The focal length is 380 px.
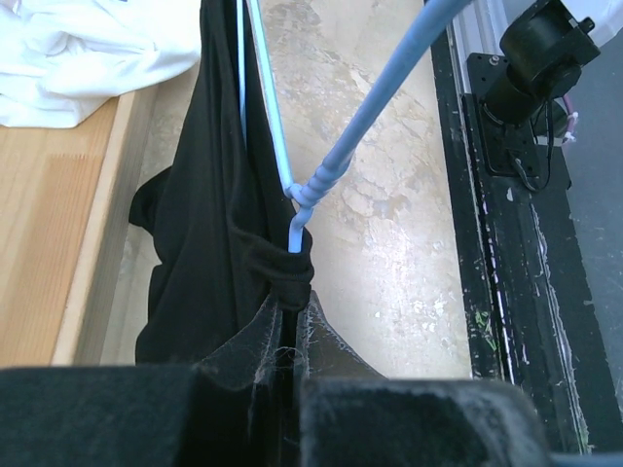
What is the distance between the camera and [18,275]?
0.357 metres

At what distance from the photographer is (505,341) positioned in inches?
15.77

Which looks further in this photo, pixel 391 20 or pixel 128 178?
pixel 391 20

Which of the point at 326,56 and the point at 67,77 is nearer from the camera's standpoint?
the point at 67,77

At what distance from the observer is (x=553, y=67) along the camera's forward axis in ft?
1.270

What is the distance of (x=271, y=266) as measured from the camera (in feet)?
0.416

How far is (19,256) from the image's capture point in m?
0.364

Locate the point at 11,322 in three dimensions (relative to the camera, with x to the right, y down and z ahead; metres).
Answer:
(-0.279, 0.078, 0.342)

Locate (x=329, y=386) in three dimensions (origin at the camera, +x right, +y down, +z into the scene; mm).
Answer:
(1, 13, 33)

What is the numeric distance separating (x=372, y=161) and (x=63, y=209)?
0.344 meters

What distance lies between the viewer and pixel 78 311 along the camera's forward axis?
30.8 cm

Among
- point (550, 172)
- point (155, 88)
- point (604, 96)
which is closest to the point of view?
point (155, 88)

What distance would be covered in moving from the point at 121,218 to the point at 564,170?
53.2cm

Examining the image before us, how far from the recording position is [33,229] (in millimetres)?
375

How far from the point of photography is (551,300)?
0.418m

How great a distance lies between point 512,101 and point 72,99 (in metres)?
0.505

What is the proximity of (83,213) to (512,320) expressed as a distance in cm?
46.9
